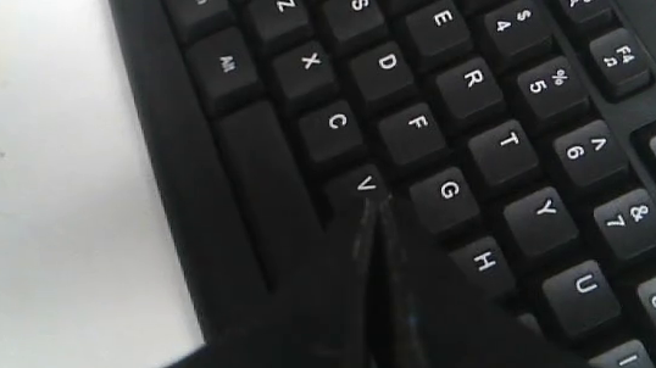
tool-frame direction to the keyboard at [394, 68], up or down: up
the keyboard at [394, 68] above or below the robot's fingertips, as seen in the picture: above
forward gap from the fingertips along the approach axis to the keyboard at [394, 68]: 54 millimeters
